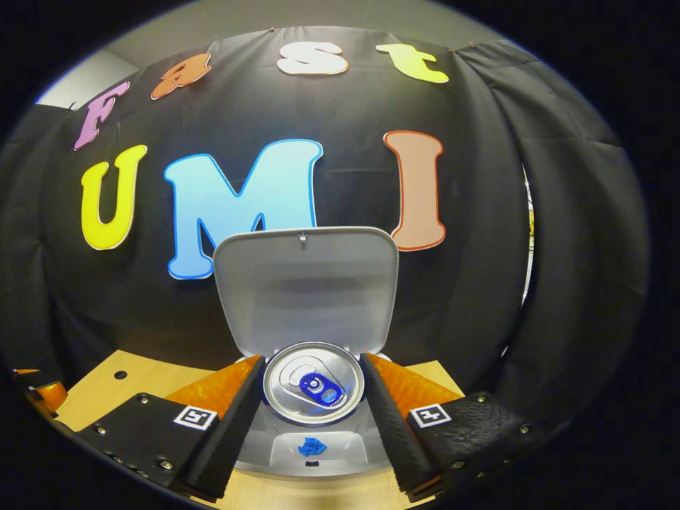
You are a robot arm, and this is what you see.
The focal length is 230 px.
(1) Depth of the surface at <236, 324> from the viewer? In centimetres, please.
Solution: That's 24.3 centimetres.
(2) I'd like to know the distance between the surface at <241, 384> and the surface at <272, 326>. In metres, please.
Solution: That's roughly 0.162 metres.
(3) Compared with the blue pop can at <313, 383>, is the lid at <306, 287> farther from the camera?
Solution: yes
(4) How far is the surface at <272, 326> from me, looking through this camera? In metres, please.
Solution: Its depth is about 0.249 metres.
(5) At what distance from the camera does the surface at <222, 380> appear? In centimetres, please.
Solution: It's roughly 9.2 centimetres from the lens.
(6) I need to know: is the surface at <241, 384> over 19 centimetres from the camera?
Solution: no
